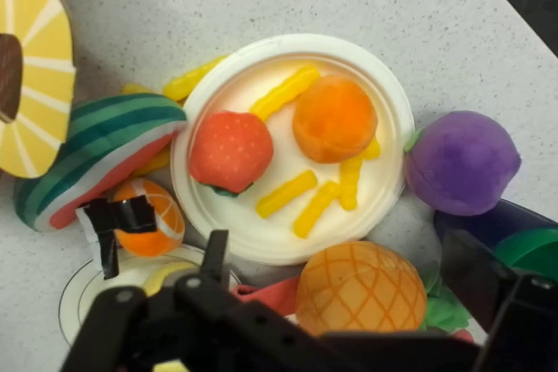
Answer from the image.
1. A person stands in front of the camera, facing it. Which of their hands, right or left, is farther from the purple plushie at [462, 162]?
right
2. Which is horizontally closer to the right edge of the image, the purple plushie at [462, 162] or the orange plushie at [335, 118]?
the purple plushie
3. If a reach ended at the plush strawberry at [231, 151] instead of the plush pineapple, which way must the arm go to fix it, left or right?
right
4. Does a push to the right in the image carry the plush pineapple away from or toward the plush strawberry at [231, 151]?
away from
